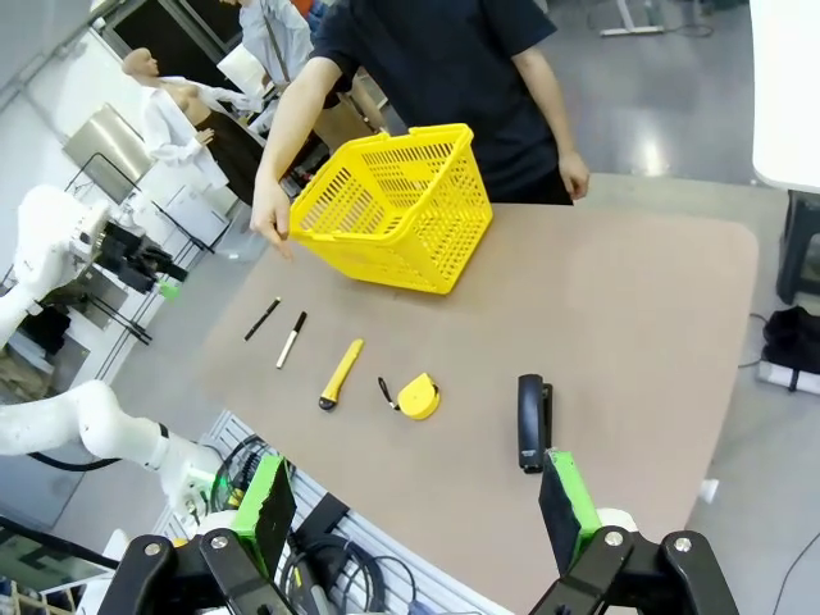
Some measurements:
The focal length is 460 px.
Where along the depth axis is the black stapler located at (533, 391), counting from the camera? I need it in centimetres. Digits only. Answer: 54.0
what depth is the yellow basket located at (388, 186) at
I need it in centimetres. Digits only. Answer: 95.7
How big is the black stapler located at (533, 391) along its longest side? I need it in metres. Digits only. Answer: 0.118
